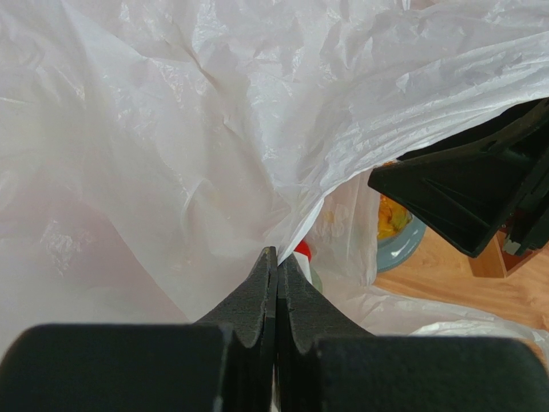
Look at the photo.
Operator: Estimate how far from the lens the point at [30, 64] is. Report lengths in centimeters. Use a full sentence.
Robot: From the viewpoint of this photo, the point at [30, 64] is 23.7 centimeters away.
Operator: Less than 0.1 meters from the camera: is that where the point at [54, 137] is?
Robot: no
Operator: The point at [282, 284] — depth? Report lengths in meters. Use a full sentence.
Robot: In this image, the depth of the point at [282, 284] is roughly 0.105 meters.
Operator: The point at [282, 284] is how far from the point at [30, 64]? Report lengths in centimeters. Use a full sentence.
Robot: Measured in 3D, the distance from the point at [30, 64] to the point at [282, 284] is 23.4 centimeters.
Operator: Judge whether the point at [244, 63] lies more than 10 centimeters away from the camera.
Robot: yes
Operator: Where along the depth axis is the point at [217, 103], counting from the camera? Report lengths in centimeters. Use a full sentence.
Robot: The point at [217, 103] is at a depth of 20.2 centimeters.
